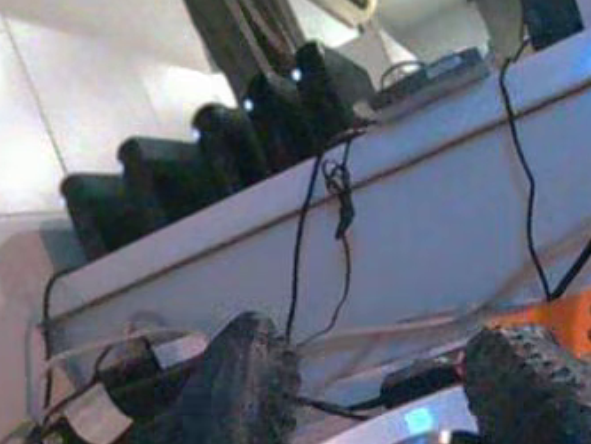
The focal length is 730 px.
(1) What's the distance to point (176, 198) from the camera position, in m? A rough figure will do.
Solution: roughly 0.77 meters
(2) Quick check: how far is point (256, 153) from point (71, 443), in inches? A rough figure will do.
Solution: roughly 13 inches
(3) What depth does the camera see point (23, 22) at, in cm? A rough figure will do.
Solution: roughly 99 centimeters
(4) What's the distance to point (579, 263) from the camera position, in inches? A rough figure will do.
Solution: roughly 20 inches
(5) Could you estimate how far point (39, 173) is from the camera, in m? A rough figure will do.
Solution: roughly 0.89 meters
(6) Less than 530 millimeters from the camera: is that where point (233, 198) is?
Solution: no
